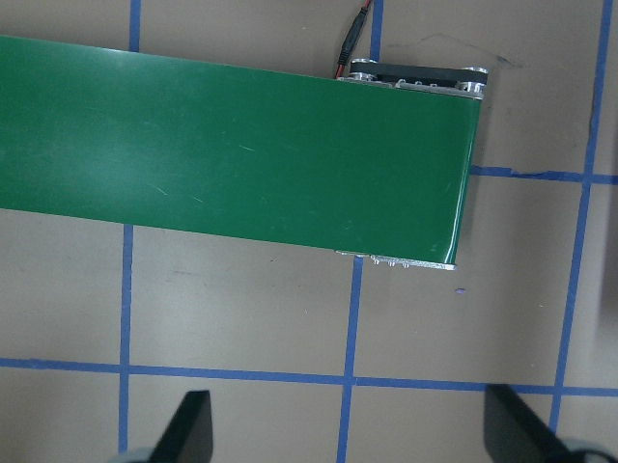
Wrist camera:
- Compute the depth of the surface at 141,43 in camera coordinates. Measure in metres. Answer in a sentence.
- The camera is separated from the surface at 141,43 by 0.448 metres.
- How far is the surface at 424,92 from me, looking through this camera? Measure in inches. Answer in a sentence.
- The camera sees the surface at 424,92 at a depth of 15.7 inches.
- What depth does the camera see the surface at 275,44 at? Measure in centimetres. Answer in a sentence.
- The camera is separated from the surface at 275,44 by 45.2 centimetres.
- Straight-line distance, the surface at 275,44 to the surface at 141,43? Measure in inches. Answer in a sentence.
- The distance of the surface at 275,44 from the surface at 141,43 is about 5.3 inches.
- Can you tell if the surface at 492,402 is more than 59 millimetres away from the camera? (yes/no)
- Yes.
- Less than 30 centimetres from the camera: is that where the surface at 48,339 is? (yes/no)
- No.
